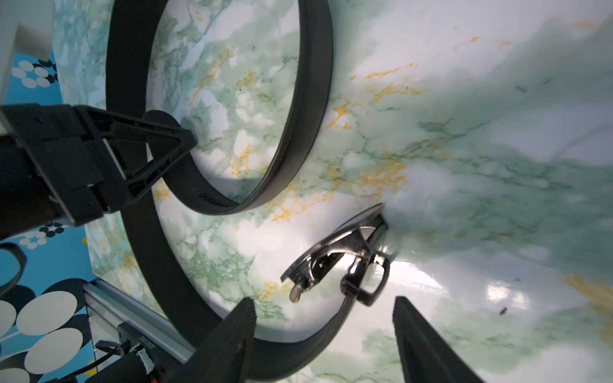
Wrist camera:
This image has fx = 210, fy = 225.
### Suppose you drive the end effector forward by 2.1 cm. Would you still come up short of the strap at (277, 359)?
Yes.

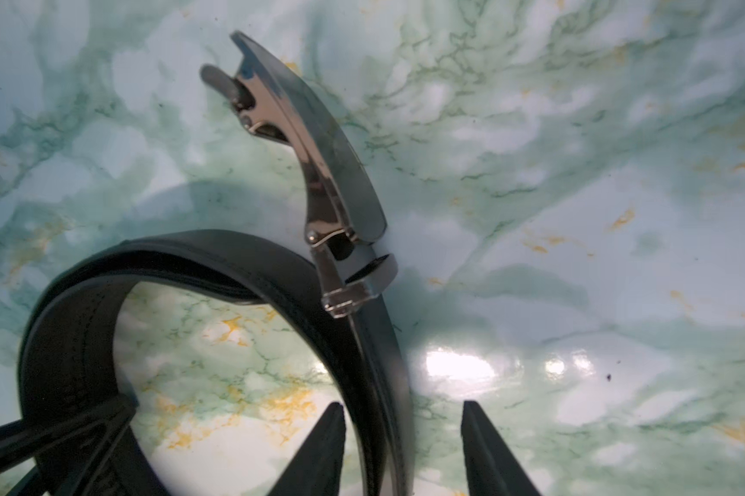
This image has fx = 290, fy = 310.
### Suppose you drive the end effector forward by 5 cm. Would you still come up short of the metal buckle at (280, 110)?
No.

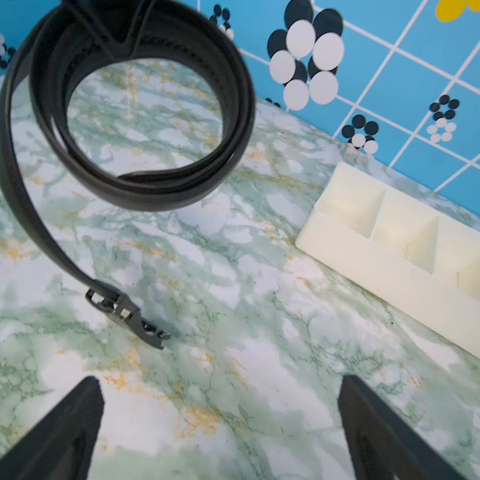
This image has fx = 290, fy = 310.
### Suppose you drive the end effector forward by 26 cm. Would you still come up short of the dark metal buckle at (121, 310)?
No.

